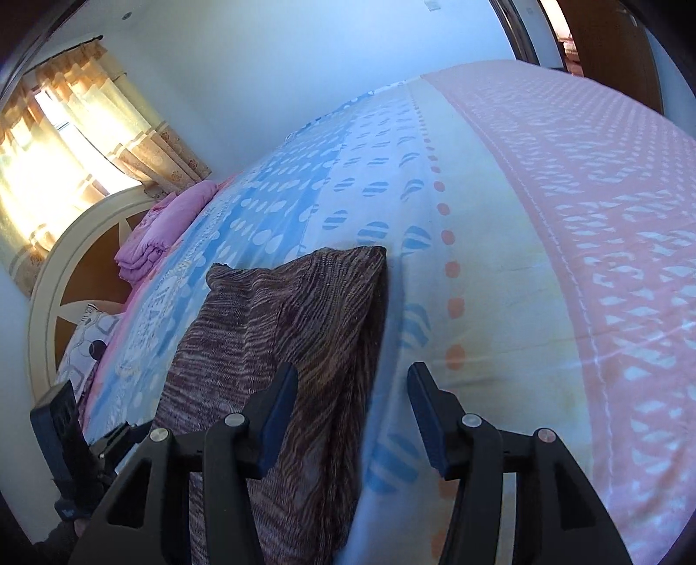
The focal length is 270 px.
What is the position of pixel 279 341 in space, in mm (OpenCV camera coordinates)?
(-44, 26, 158)

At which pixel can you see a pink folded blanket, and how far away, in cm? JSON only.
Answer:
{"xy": [161, 235], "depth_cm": 90.1}

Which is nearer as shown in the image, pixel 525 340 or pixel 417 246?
pixel 525 340

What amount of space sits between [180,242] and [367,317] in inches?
37.91

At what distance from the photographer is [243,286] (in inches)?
8.60

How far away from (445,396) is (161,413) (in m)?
0.220

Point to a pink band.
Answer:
[587, 217]

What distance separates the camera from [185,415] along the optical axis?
0.521 ft

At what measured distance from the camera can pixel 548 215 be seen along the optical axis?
5.63 inches

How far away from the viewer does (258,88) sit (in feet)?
4.980

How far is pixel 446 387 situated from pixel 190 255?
0.641 metres

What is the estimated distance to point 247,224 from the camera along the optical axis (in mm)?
459

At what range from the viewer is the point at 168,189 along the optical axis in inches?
50.18

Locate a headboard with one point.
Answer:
[65,270]

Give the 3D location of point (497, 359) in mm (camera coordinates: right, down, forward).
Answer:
(71, 30, 114)

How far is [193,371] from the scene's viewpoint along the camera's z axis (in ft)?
0.590

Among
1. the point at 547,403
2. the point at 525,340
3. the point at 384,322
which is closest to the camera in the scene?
the point at 547,403

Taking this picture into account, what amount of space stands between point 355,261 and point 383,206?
9.2 cm

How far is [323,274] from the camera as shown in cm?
18.3

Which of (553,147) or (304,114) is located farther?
(304,114)
